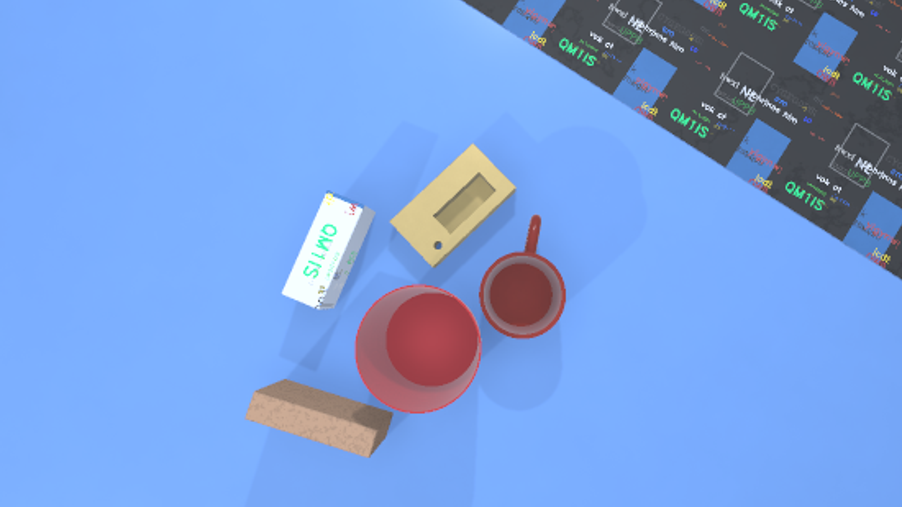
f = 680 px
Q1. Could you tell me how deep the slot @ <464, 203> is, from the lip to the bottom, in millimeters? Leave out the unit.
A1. 22

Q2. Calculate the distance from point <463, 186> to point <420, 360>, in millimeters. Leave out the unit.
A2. 166

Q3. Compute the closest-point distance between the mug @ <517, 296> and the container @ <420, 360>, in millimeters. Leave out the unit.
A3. 8

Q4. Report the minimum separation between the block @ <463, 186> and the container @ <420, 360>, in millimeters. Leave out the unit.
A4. 20

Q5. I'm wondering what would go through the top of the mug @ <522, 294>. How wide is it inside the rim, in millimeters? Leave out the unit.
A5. 67

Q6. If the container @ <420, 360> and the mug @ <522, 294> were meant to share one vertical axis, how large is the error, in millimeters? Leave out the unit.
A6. 92

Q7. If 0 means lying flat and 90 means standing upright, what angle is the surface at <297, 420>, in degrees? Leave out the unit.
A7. 0

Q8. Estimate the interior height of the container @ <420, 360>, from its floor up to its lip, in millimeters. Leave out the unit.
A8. 104

